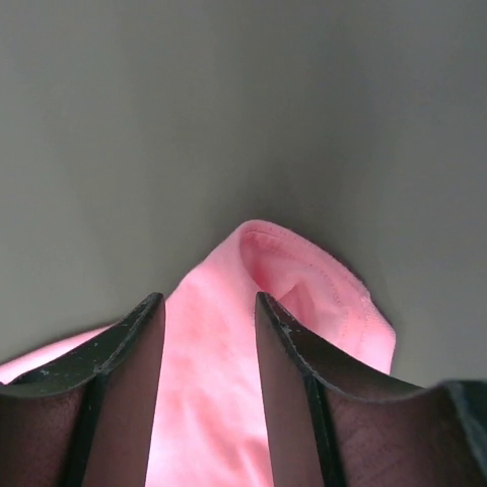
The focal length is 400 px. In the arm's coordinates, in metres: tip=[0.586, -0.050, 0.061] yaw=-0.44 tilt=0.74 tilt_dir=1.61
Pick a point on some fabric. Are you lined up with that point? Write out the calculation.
Fabric: at (209, 438)
Going straight down, the gripper lands at: (231, 282)
Error right in the picture: about -0.014 m
Error up in the picture: about -0.090 m
Picture right, in the arm's axes = (cos(yaw), sin(yaw)) = (cos(-0.44), sin(-0.44)) = (0.905, -0.426)
Picture up, in the arm's axes = (-sin(yaw), cos(yaw)) = (0.426, 0.905)
Move = error right * picture right + error up * picture up = -0.014 * (0.905, -0.426) + (-0.090) * (0.426, 0.905) = (-0.051, -0.075) m
Goal = tip + move = (0.586, -0.050) + (-0.051, -0.075) = (0.535, -0.125) m
Length of the move = sqrt((-0.051)^2 + (-0.075)^2) = 0.091 m
Lined up (within 0.02 m)? 0.091 >= 0.02, so no
